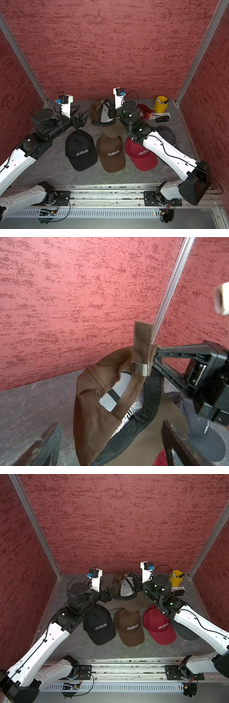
Work out how far the gripper fingertips are from the buckle at (140, 369). [centimetres]
Answer: Approx. 7.7 cm.
